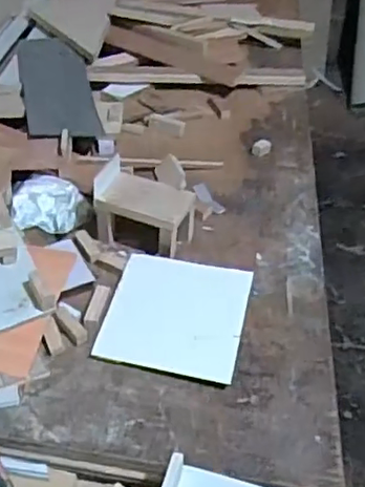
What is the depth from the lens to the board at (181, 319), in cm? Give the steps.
Opposite edges: (109, 304), (242, 332)
Physical span across the line of sight ~ 16.1 cm
Span in the image = sqrt((242 - 109)**2 + (332 - 304)**2) = 136 px
Focal length ~ 620 px
Distance = focal length * physical span / span in the image = 620 * 16.1 / 136 = 73.4 cm
